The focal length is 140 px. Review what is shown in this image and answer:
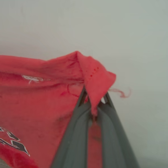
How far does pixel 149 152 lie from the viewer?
0.363 meters

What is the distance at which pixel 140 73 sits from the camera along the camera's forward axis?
23.4 cm

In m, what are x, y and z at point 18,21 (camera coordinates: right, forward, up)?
(-0.103, 0.218, 0.100)

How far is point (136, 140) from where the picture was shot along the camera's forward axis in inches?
13.46

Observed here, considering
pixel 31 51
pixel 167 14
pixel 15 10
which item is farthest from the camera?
pixel 31 51

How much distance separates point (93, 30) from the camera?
0.677ft

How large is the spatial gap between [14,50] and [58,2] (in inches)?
4.69

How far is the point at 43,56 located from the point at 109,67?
0.118m

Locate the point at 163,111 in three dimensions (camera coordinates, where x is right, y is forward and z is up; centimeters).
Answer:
(16.2, 27.5, -5.6)

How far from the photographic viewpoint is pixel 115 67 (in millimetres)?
235

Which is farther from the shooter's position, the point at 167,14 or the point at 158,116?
the point at 158,116

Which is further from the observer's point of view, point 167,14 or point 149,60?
point 149,60

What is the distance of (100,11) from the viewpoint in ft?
0.620

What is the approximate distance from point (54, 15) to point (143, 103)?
225mm

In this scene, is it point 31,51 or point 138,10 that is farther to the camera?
point 31,51

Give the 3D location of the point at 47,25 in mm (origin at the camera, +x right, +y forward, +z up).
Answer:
(-57, 215, 91)

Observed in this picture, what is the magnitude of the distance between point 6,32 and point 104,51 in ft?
0.546

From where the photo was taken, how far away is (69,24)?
0.679 feet

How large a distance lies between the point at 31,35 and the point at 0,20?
0.053 meters

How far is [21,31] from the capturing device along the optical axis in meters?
0.228

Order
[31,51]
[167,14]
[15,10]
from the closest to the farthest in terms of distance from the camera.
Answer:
[167,14] < [15,10] < [31,51]

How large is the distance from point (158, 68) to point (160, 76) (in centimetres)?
1.8

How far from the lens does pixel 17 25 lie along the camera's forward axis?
0.732ft
